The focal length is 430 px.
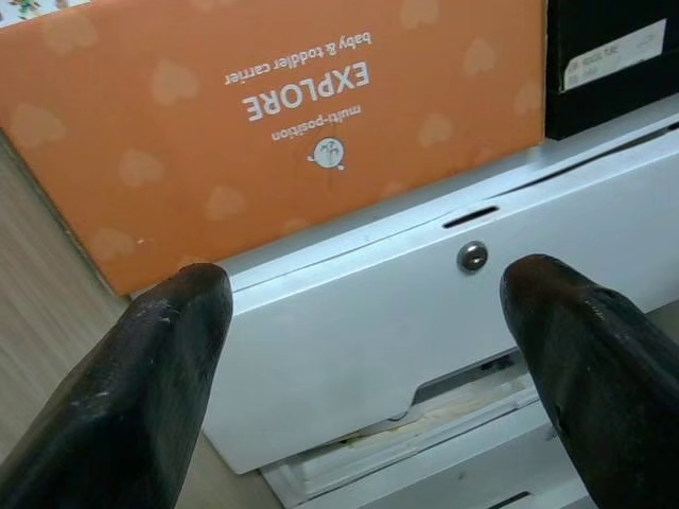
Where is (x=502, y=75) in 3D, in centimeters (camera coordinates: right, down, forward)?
(8.8, -9.9, 23.9)

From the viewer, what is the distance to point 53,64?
185 mm

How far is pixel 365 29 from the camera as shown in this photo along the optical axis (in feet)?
0.682

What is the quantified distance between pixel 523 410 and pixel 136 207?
41.8cm

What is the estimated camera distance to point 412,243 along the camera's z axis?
0.871ft

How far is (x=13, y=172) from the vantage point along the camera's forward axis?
195mm

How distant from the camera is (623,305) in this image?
6.9 centimetres

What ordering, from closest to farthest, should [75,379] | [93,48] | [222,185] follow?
[75,379] < [93,48] < [222,185]

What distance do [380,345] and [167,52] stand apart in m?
0.211

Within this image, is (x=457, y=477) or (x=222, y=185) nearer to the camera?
(x=222, y=185)

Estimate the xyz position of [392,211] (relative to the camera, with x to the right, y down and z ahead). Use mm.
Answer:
(30, -26, 271)

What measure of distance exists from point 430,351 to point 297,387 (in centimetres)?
9.7

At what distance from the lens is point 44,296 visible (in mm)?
188

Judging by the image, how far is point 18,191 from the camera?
194 mm

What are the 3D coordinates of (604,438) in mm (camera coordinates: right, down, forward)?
(40, 28, 65)

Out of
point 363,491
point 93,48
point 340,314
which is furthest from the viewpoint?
point 363,491

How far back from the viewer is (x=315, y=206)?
9.68 inches

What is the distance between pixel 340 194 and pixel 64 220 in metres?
0.143

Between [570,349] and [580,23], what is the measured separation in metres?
0.232

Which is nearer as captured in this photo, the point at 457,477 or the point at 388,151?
the point at 388,151

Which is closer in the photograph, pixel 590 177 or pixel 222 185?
pixel 222 185

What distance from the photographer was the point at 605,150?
0.286 m

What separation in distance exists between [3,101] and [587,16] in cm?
28.9
